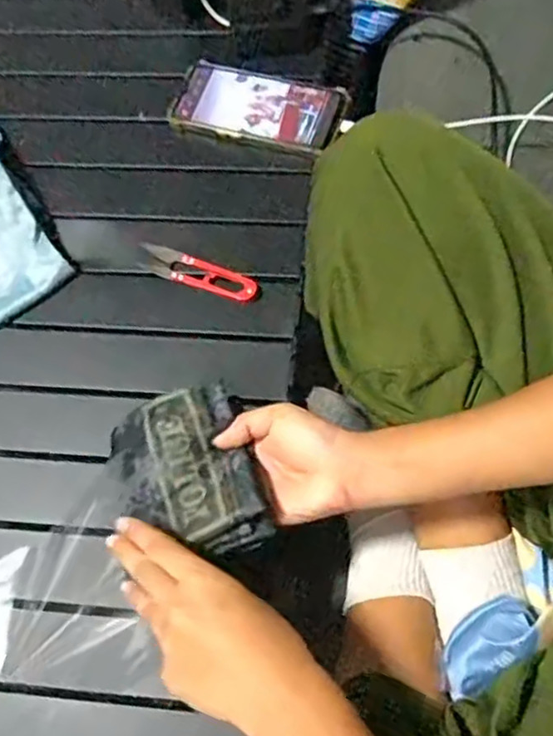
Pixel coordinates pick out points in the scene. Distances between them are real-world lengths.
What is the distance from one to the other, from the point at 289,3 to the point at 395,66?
0.126m

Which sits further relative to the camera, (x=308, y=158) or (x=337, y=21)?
(x=337, y=21)

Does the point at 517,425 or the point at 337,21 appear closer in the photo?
the point at 517,425

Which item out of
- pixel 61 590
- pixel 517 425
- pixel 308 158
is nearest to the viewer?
pixel 517 425

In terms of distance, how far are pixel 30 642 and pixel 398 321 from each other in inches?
13.87

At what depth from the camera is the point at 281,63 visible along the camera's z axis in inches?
27.50

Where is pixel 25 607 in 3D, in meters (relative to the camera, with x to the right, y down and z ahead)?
(-0.189, 0.184, 0.472)

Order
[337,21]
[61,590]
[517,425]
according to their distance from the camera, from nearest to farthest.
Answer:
[517,425] < [61,590] < [337,21]

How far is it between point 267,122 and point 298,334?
8.82 inches

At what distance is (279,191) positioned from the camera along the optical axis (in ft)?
2.000

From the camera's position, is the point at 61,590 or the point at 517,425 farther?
the point at 61,590

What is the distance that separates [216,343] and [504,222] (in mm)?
251

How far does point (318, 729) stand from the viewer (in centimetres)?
30.4

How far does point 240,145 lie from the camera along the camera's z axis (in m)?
0.646

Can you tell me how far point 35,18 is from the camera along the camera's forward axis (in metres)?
0.754

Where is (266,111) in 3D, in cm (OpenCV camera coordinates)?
(-0.9, -24.2, 64.7)

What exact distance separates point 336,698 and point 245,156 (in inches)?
19.75

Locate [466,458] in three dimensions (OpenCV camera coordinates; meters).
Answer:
(0.120, 0.060, 0.396)

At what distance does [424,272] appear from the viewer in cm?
42.9

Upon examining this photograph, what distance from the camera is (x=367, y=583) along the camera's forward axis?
0.492 metres

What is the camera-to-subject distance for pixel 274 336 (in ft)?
1.824

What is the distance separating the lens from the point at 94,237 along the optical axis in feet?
2.011
